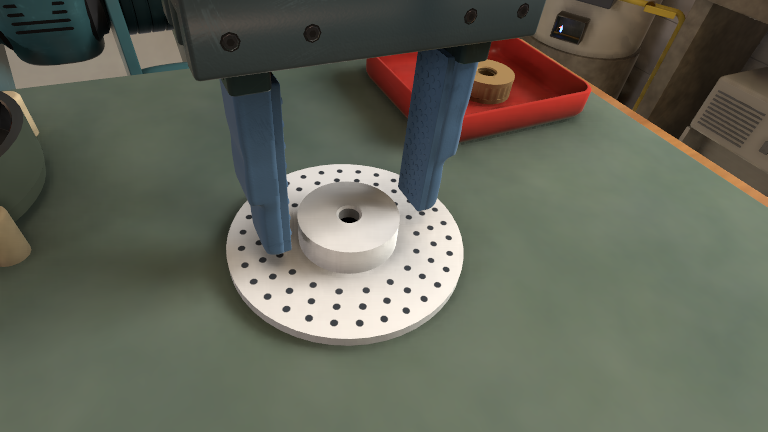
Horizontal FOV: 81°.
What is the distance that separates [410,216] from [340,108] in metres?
0.115

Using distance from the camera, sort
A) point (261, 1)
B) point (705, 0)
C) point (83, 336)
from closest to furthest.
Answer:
1. point (261, 1)
2. point (83, 336)
3. point (705, 0)

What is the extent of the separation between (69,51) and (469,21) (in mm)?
704

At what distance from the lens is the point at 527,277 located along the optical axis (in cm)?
21.1

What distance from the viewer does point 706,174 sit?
28.6cm

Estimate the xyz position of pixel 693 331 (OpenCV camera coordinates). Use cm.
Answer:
(13.5, 5.1, 19.7)

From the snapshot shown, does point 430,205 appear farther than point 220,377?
Yes

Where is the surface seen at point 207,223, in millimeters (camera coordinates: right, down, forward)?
(-85, 4, 217)

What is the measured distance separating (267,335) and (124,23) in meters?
0.632

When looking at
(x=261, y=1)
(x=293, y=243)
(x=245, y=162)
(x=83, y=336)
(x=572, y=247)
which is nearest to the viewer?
(x=261, y=1)

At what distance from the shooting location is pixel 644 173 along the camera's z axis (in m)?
0.281

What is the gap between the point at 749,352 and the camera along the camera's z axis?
0.629 ft

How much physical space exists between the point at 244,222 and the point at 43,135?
14.2cm

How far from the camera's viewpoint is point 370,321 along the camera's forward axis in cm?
18.0

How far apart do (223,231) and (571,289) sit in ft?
0.542

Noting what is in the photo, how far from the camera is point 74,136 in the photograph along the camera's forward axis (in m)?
0.257

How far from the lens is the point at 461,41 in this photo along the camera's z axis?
140 millimetres

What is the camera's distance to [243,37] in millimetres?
108

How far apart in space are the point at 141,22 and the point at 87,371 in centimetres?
65.1

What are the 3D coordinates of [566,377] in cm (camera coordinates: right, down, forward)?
(7.1, 6.3, 17.6)

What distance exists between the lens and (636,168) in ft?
0.932

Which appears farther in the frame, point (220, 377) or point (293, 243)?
point (293, 243)

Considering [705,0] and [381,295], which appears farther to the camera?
[705,0]
